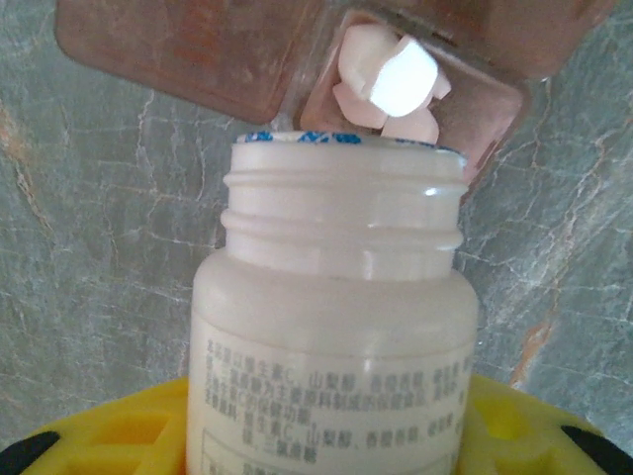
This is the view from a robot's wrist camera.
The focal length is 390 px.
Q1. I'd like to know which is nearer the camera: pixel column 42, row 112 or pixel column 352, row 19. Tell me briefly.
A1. The nearer one is pixel column 352, row 19.

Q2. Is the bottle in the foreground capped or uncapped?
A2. Uncapped, with its threaded neck showing

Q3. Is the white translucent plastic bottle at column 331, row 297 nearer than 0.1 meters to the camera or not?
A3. yes

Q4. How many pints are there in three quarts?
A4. Six pints

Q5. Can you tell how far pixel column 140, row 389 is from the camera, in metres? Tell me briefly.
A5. Maybe 0.152 meters.

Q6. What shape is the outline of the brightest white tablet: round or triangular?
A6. Round

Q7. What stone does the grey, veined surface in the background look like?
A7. Marble

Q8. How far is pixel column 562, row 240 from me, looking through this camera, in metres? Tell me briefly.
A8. Around 0.097 meters.

